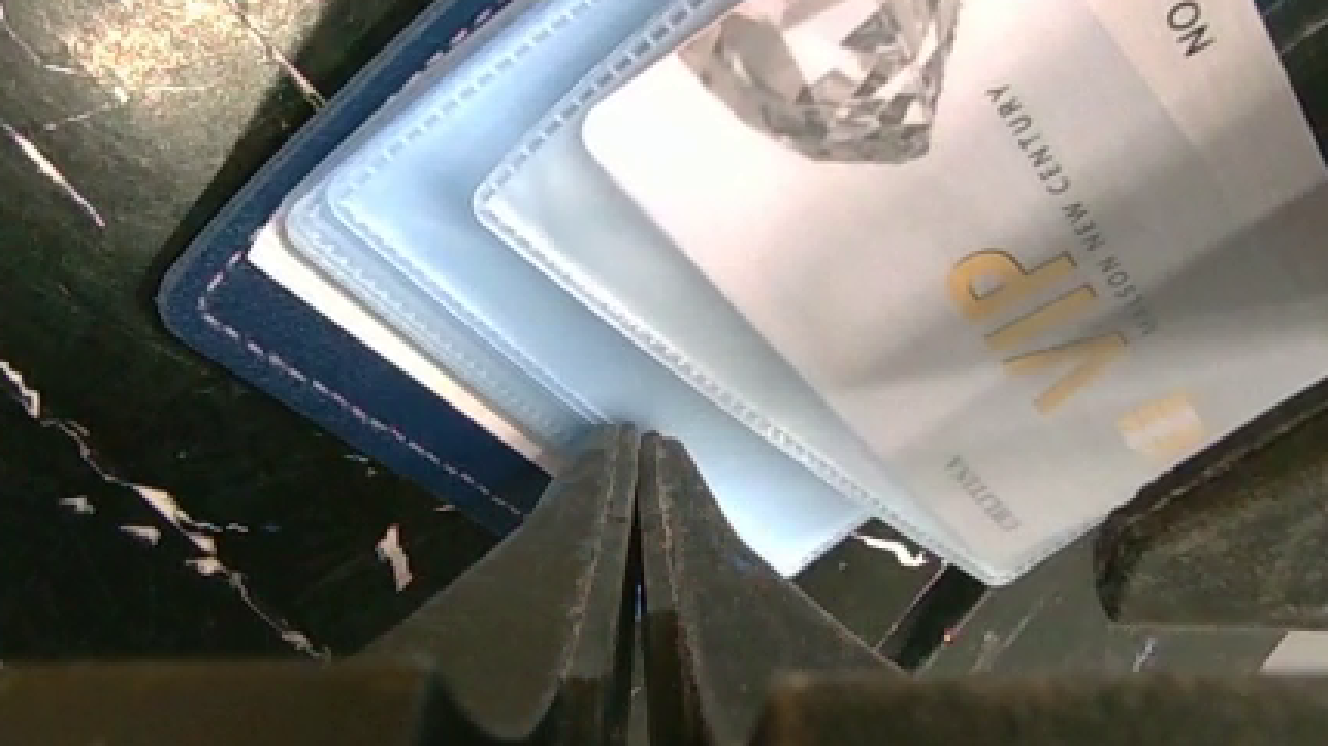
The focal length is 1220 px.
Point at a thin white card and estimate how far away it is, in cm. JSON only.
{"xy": [992, 162], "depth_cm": 12.1}
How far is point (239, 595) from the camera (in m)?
0.132
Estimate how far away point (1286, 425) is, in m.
0.093
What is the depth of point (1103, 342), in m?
0.136
